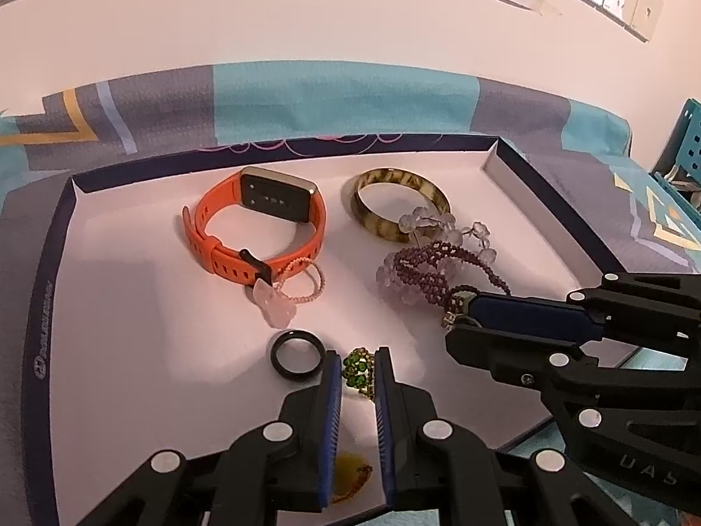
**Question:** Do you know how wide the orange watch is? Reply in plain English.
**Answer:** I'd put it at 6.8cm.

